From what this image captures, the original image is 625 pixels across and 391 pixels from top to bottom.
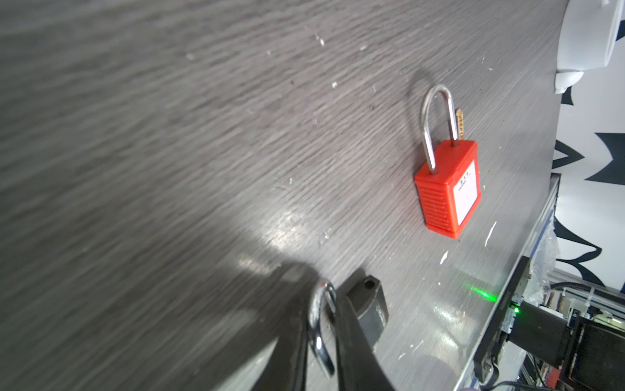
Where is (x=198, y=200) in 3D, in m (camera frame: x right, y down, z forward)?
(-0.036, 0.004, 0.065)

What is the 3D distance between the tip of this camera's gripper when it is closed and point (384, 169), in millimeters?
72

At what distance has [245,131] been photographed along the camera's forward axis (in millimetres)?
69

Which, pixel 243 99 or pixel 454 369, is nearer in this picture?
pixel 243 99

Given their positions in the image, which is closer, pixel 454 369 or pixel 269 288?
pixel 269 288

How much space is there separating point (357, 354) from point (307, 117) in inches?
2.86

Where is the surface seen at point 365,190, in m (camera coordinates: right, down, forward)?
(0.023, 0.001, 0.109)

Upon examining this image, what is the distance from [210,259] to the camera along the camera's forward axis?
70 mm

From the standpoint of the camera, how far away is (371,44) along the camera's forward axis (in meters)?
0.09

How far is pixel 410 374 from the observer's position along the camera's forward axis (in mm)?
185

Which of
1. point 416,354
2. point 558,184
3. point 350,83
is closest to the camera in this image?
point 350,83

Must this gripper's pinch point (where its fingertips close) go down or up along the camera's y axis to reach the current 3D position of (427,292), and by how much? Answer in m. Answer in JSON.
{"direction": "down", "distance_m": 0.028}

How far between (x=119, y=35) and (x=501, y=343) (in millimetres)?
488

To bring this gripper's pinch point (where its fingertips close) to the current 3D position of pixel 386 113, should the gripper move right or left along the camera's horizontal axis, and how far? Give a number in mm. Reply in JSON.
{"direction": "right", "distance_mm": 33}

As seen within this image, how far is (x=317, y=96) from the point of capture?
0.271 ft

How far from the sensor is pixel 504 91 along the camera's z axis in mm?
197

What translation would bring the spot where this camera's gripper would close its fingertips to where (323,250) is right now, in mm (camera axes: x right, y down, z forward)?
(2, -24, 5)

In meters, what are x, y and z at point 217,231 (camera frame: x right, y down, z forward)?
(-0.033, 0.013, 0.070)

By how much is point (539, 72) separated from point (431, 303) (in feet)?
0.91

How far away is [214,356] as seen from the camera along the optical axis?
77 millimetres

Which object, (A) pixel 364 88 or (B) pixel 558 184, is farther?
(B) pixel 558 184

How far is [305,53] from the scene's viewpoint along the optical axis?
0.08 m

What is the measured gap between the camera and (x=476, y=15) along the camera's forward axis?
143 millimetres

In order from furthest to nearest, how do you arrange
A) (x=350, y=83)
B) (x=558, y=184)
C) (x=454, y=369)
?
1. (x=558, y=184)
2. (x=454, y=369)
3. (x=350, y=83)

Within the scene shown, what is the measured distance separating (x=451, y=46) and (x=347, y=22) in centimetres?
8.6

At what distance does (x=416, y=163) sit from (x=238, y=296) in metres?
0.12
